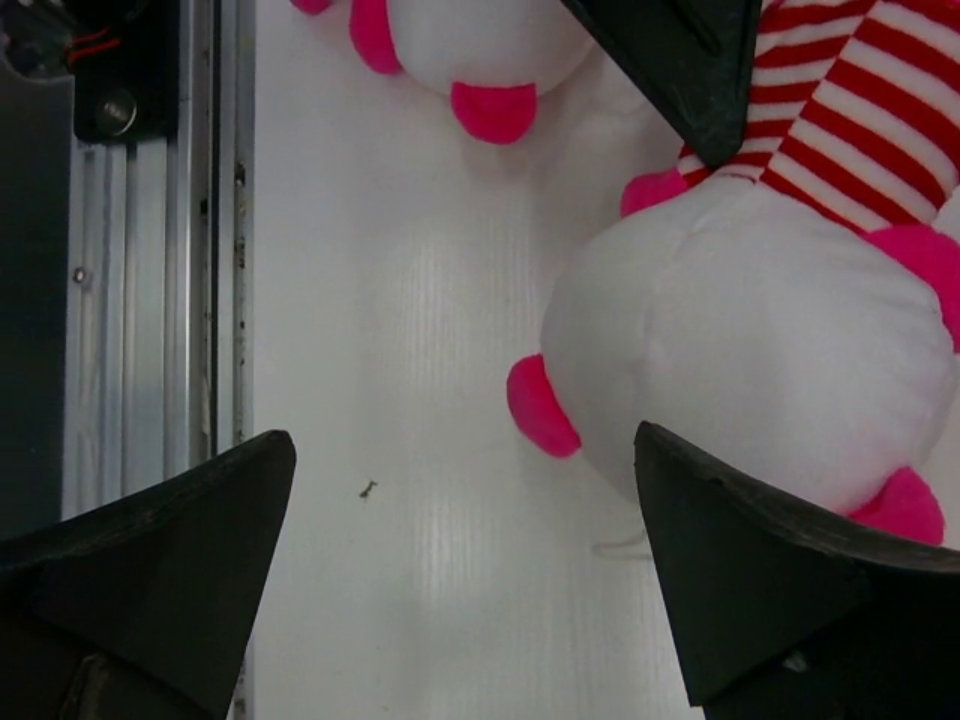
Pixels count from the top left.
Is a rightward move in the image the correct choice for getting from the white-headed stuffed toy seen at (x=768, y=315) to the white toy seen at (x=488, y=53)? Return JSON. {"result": "no"}
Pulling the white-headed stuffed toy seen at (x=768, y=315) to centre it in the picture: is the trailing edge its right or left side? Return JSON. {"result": "right"}
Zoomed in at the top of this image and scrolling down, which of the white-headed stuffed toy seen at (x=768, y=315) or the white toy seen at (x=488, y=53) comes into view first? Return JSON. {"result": "the white toy"}
